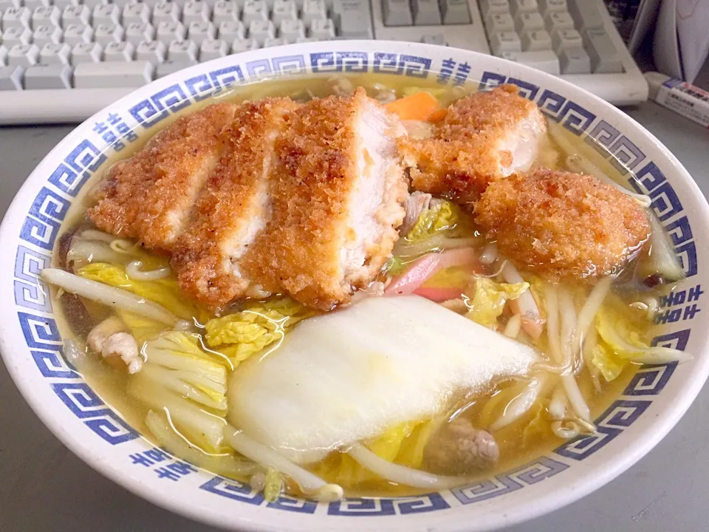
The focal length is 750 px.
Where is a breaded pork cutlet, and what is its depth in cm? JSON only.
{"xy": [331, 201], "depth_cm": 24.7}
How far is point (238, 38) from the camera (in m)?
0.36
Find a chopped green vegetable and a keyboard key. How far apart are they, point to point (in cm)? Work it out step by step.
Chopped green vegetable: at (253, 327), depth ~ 24.1 cm
Keyboard key: at (113, 74), depth ~ 34.1 cm
Difference in the image plane ~ 13.2 cm
Depth difference = 34.1 - 24.1 = 10.0 cm
Total distance = sqrt(difference in the image plane**2 + depth difference**2) = sqrt(13.2**2 + 10.0**2) = 16.6 cm
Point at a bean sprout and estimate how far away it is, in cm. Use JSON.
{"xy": [108, 295], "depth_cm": 25.4}
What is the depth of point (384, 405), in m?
0.22
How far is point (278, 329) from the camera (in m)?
0.24
